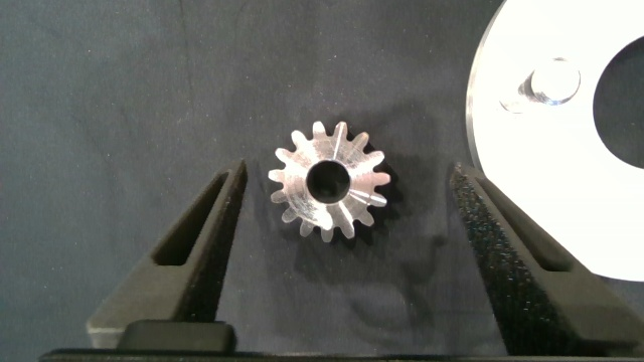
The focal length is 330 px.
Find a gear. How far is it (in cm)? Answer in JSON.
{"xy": [336, 194], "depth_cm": 12.9}
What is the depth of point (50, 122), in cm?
14.1
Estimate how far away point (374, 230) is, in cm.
14.0
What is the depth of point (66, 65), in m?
0.138
